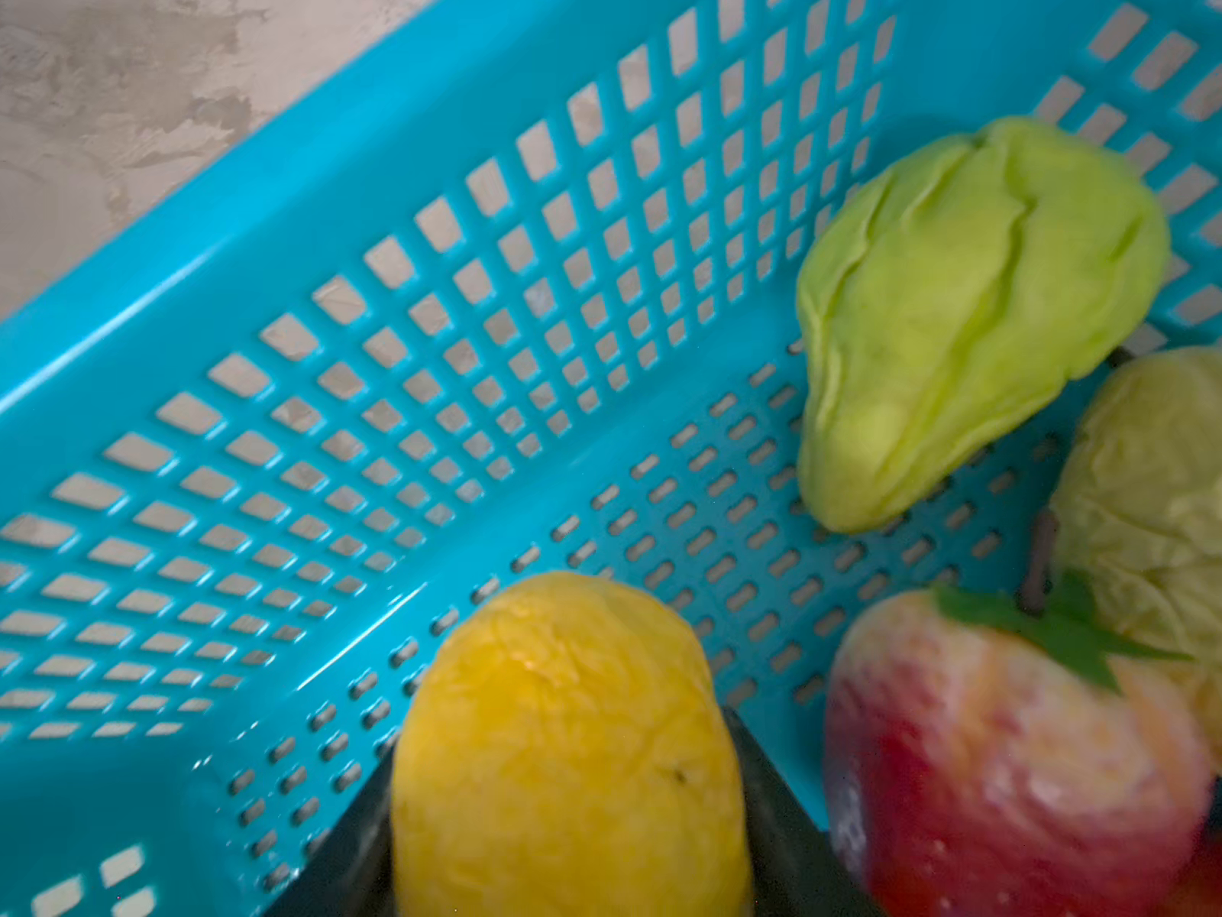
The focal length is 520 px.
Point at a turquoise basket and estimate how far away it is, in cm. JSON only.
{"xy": [430, 364], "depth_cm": 11.1}
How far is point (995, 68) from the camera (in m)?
0.123
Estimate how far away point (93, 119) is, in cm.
24.9
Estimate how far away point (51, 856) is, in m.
0.124
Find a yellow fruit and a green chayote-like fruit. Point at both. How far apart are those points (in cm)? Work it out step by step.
Yellow fruit: pixel (567, 791), depth ≈ 6.1 cm
Green chayote-like fruit: pixel (980, 275), depth ≈ 9.7 cm
Difference across the image ≈ 10.4 cm
Depth difference = 9.7 - 6.1 = 3.6 cm
Distance = √(difference across the image² + depth difference²) = √(10.4² + 3.6²) = 11.0 cm
